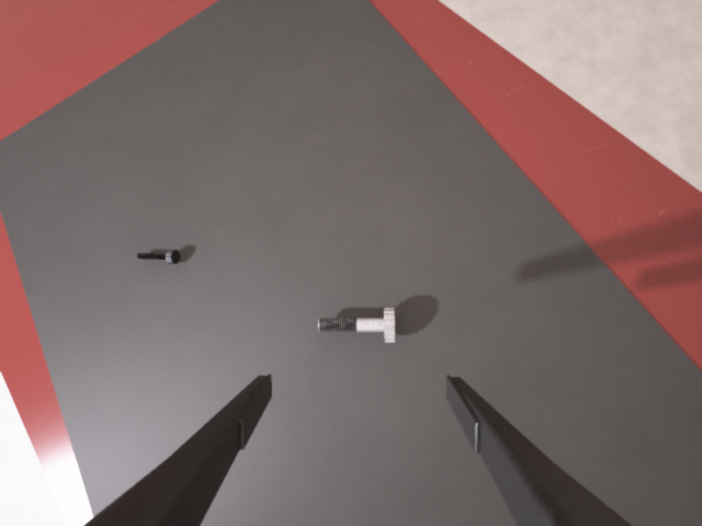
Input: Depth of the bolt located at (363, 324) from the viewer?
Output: About 23.1cm
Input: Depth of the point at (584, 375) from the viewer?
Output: About 21.9cm
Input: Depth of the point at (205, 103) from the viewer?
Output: About 31.7cm
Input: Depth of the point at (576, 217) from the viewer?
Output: About 24.4cm
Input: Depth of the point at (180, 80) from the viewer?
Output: About 32.8cm
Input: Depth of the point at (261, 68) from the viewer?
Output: About 31.7cm
